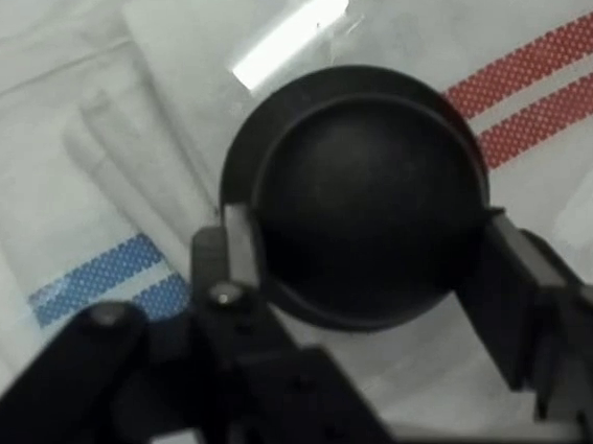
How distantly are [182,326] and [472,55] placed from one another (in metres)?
0.119

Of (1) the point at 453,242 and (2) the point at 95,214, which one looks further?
(2) the point at 95,214

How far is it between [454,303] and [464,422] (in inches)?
1.39

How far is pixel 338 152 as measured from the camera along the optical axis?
16.1cm

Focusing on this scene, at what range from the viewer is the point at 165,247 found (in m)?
0.214

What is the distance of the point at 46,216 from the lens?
230mm

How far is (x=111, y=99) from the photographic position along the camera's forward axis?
8.01 inches

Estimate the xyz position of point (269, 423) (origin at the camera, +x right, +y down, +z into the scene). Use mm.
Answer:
(-3, 24, 94)

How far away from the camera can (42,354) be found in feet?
0.353

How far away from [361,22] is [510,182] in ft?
0.194

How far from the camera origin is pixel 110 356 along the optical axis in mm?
108

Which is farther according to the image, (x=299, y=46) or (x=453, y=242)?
(x=299, y=46)

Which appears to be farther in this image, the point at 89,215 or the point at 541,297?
the point at 89,215

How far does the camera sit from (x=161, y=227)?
0.698 ft

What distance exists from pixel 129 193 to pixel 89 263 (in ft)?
0.100

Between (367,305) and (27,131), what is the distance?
0.411 ft

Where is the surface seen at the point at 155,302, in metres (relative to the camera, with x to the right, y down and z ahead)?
(-0.043, 0.024, 0.230)

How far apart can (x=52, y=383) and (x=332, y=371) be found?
0.037 m

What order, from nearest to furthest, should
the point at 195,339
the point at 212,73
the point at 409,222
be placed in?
1. the point at 195,339
2. the point at 409,222
3. the point at 212,73

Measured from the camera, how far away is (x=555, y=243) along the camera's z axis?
0.221 m

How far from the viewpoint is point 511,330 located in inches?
5.97

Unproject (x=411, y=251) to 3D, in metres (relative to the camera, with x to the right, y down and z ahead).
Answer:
(0.024, 0.006, 0.163)

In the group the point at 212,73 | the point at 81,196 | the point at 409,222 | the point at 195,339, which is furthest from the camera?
the point at 81,196
